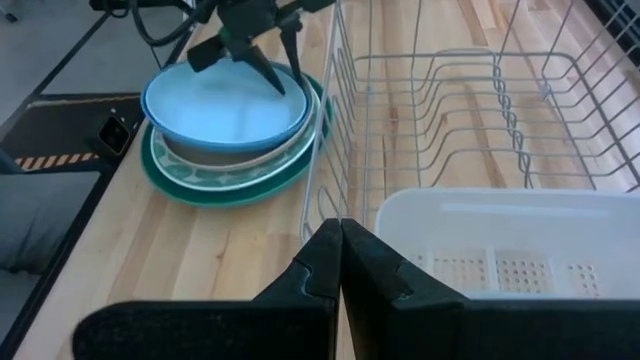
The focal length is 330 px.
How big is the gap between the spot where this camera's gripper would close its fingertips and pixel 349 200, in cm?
27.0

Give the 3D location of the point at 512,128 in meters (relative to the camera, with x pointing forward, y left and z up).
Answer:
(0.413, -0.245, 0.064)

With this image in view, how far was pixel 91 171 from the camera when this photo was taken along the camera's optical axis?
2.495 ft

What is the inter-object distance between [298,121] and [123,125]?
0.26m

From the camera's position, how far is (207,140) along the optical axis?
1.175ft

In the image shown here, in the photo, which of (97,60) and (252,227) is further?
(97,60)

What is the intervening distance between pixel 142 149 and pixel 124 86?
81.29 inches

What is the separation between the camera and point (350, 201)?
377 millimetres

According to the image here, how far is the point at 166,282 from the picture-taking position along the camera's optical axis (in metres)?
0.34

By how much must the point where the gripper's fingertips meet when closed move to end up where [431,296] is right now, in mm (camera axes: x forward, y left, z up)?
(-50, -10, -3)

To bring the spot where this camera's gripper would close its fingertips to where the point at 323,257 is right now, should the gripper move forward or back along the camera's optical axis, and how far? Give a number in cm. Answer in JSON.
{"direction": "back", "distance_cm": 3.3}

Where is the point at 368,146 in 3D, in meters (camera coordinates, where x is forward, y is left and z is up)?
(0.423, -0.062, 0.041)

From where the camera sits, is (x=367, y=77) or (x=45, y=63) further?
(x=45, y=63)

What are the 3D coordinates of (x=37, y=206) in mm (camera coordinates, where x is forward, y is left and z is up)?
(680, 597, -59)

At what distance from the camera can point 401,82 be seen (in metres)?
0.49

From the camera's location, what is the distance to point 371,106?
464mm

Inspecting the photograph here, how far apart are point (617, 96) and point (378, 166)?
33.5 cm

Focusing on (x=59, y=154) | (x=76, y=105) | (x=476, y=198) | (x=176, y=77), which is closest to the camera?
(x=476, y=198)

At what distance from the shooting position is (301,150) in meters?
0.38

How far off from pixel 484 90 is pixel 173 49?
550 mm

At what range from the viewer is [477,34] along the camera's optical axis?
0.54m

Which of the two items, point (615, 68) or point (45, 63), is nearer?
point (615, 68)

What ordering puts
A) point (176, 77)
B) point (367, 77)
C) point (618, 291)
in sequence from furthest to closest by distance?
point (367, 77) → point (176, 77) → point (618, 291)

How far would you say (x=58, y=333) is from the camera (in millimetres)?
320

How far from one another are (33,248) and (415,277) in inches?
33.71

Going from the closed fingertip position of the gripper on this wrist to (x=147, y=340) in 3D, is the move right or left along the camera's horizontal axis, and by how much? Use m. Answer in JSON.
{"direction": "left", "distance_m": 0.029}

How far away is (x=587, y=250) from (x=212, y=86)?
442 mm
